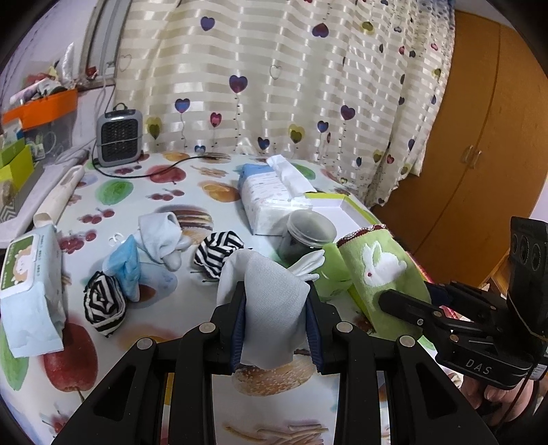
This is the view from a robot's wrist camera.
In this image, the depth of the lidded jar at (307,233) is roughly 27 centimeters.
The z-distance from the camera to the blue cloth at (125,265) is 17 centimeters.
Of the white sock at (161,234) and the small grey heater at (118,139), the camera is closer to the white sock.
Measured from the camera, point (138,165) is 42 centimeters away.
